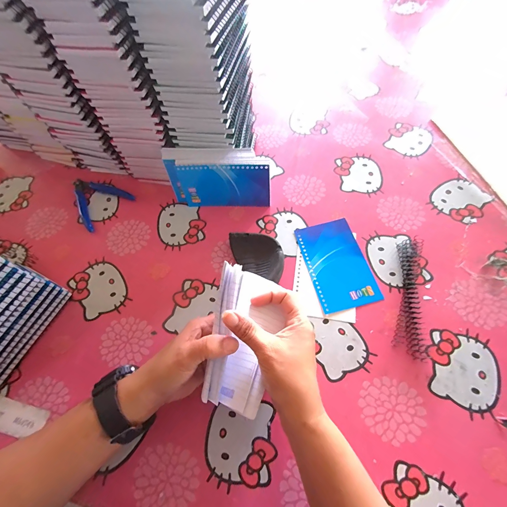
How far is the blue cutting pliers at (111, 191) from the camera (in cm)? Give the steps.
Edges: (76, 199), (135, 199)
True size across the view ≈ 10.0 cm
Size in pixels = 135 - 76 = 59 px
Focal length ≈ 270 px
Depth = focal length · true size / size in pixels = 270 · 10.0 / 59 = 45.8 cm
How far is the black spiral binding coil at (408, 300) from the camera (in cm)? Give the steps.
Edges: (408, 239), (415, 359)
True size across the view ≈ 15.3 cm
Size in pixels = √((415 - 408)² + (359 - 239)²) = 120 px
Depth = focal length · true size / size in pixels = 270 · 15.3 / 120 = 34.4 cm
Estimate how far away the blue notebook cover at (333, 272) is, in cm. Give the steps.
Edges: (322, 223), (354, 307)
True size across the view ≈ 12.5 cm
Size in pixels = √((354 - 322)² + (307 - 223)²) = 90 px
Depth = focal length · true size / size in pixels = 270 · 12.5 / 90 = 37.5 cm
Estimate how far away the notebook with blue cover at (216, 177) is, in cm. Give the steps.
Edges: (167, 174), (269, 174)
True size across the view ≈ 15.2 cm
Size in pixels = 269 - 167 = 102 px
Depth = focal length · true size / size in pixels = 270 · 15.2 / 102 = 40.2 cm
